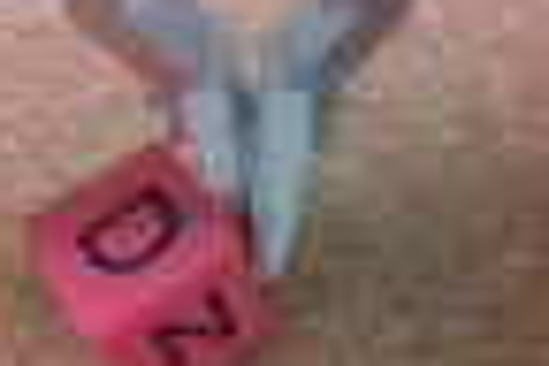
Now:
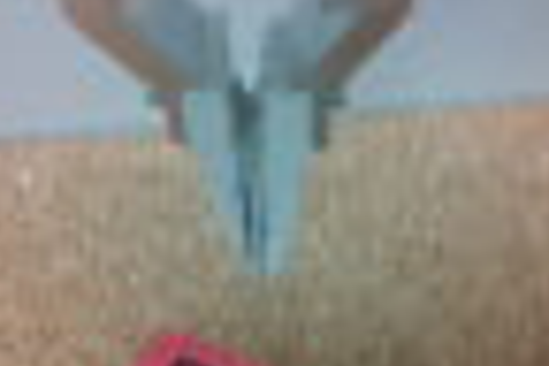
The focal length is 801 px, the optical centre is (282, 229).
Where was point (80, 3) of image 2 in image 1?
moved
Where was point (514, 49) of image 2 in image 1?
out of view
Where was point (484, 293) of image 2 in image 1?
[437, 160]
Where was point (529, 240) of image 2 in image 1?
[495, 100]
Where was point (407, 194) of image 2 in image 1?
hidden
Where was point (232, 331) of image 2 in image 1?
hidden
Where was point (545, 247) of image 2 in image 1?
[513, 108]
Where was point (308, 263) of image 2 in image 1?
hidden
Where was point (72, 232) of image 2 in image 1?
out of view
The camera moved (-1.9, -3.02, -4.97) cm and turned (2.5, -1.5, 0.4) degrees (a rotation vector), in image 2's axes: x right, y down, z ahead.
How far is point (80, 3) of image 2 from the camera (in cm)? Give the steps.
Match in image 1: it moved, so can't triangulate
Estimated depth ≈ 11.8 cm
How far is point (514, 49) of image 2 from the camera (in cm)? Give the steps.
Match in image 1: out of view, so can't triangulate
Estimated depth ≈ 29.8 cm
